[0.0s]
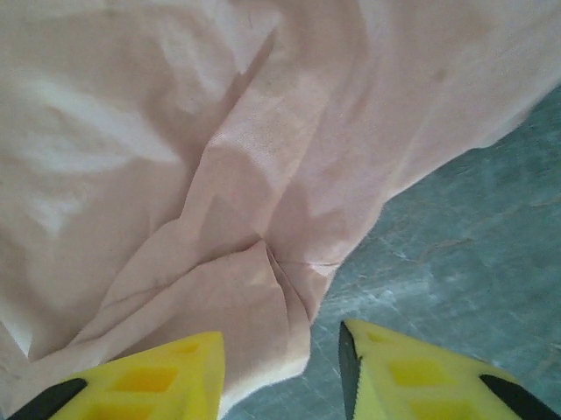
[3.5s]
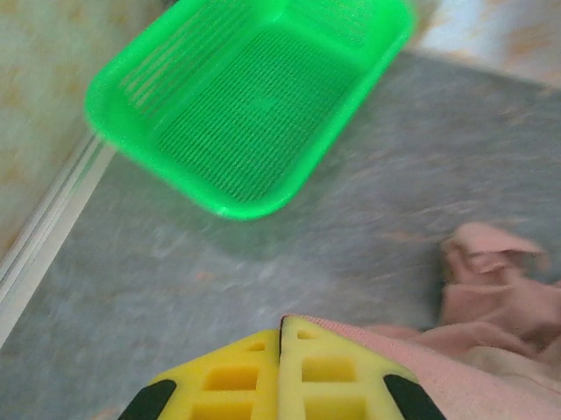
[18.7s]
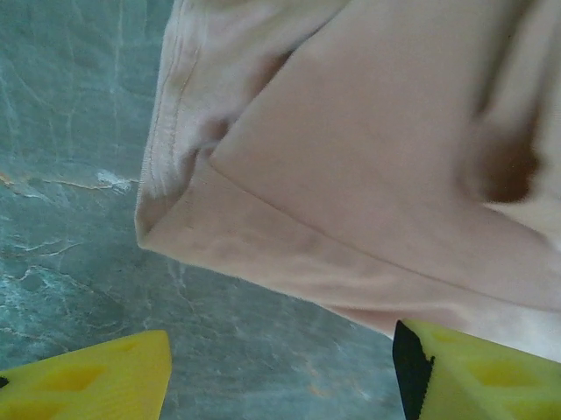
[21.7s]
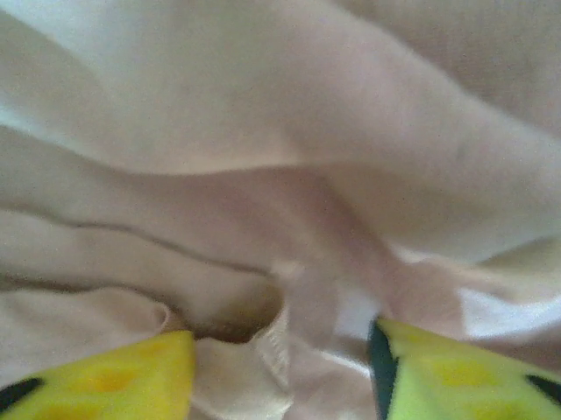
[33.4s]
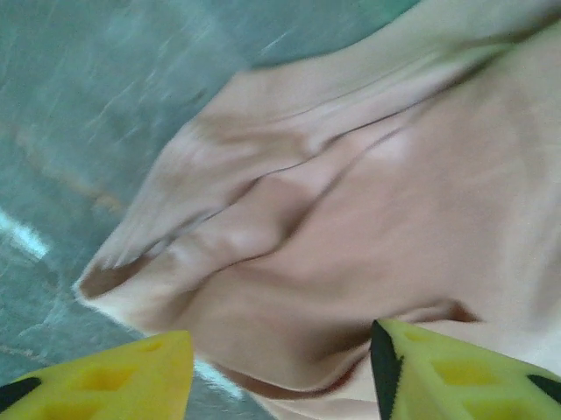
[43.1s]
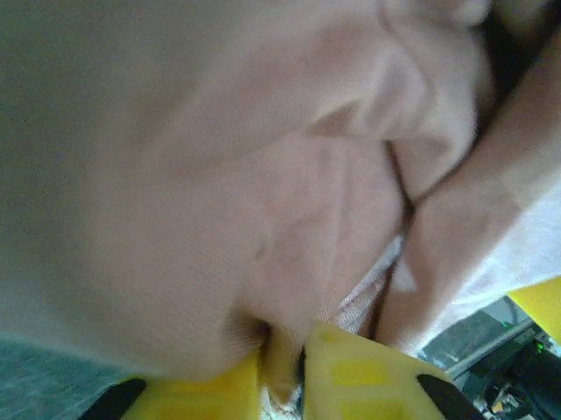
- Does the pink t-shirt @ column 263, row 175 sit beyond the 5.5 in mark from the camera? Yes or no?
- no
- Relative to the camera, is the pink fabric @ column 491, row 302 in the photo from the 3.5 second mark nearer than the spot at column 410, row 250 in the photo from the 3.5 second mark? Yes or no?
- yes
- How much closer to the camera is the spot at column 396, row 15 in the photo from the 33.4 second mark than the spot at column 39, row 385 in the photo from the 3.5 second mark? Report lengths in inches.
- 7.6 in
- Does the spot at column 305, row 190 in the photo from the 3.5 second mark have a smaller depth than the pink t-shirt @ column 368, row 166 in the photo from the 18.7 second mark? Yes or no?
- no
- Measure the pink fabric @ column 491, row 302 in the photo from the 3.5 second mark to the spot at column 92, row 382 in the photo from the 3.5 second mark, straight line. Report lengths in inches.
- 16.4 in
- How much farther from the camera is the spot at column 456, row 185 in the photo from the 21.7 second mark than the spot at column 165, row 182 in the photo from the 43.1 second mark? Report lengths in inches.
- 1.0 in
